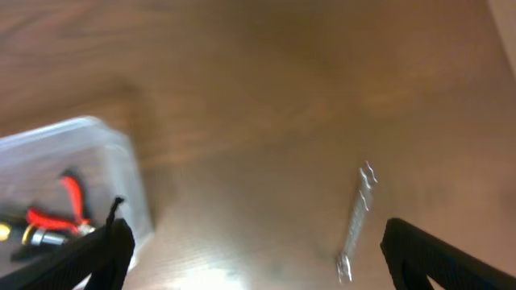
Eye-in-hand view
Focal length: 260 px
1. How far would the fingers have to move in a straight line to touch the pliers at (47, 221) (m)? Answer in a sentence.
The pliers at (47, 221) lies roughly 0.420 meters from the fingertips.
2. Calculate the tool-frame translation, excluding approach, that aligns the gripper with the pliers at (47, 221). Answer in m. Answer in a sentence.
The in-plane displacement from the gripper axis to the pliers at (47, 221) amounts to 0.304 meters left and 0.188 meters down.
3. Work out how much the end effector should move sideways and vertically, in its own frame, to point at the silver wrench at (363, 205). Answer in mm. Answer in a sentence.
Aligning the claw with the silver wrench at (363, 205) in the gripper's frame takes 166 millimeters right and 185 millimeters down.
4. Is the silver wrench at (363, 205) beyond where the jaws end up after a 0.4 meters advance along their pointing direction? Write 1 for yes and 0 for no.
0
